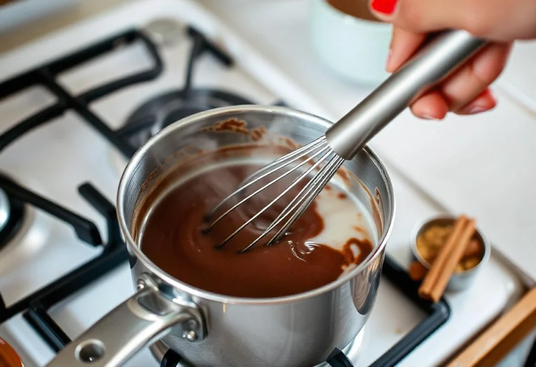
<question>I want to know how far the small metal tin @ <455, 277> is from the camera. Answer in millimetres. No need to be exact.</question>
<answer>616</answer>
<question>The whisk @ <352, 133> is how far from the camera (millimetres)? No need to be exact.</question>
<answer>528</answer>
<question>the cinnamon stick @ <441, 258> vs the saucepan @ <229, 314>, which is further away</question>
<answer>cinnamon stick</answer>
<question>Of pixel <287, 286> and pixel <153, 91>, which sits deeper in the scene?</question>
<answer>pixel <153, 91></answer>
<question>Determine the distance from the saucepan @ <229, 314> to the whisk @ <352, 133>. Answer in millimetres. No need to be exact.</question>
<answer>123</answer>
<question>Of pixel <258, 267> and pixel <507, 231>, which has the smaller depth?</question>
<answer>pixel <258, 267></answer>
